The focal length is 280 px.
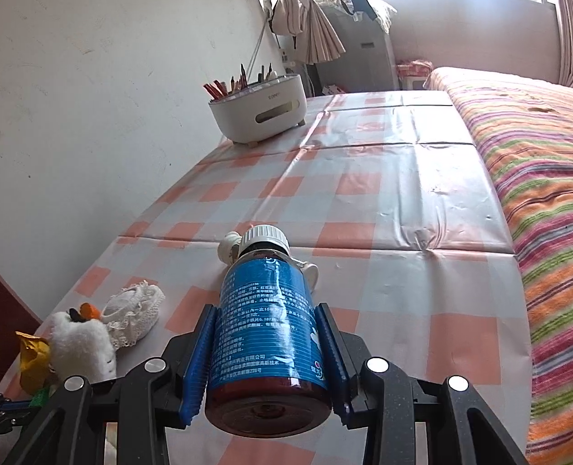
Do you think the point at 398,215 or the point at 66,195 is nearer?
the point at 398,215

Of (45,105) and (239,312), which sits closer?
(239,312)

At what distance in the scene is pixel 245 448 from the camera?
0.14 metres

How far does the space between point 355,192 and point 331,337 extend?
10.49 inches

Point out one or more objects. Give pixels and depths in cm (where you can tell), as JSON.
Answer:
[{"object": "white holder", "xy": [258, 111], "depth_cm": 53.0}, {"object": "striped blanket", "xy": [557, 238]}, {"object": "blue label", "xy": [267, 324], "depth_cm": 9.0}]

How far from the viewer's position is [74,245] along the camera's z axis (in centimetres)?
50.1

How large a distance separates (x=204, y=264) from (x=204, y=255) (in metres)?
0.02

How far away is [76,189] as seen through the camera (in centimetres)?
50.0

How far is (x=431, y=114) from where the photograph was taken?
0.50 m

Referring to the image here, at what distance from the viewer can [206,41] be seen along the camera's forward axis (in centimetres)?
83.1

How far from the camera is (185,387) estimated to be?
6.9 centimetres

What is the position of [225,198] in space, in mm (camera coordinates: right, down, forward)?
(-92, -51, 415)

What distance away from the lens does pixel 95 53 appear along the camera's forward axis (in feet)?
1.56

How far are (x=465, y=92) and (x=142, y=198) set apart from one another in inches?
38.63

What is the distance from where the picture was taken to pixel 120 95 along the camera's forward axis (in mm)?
574

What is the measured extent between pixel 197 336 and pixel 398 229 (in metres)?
0.23

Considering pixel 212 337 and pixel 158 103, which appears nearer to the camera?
pixel 212 337

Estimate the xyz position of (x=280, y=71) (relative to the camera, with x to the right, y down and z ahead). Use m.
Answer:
(-0.016, -0.882, 1.345)
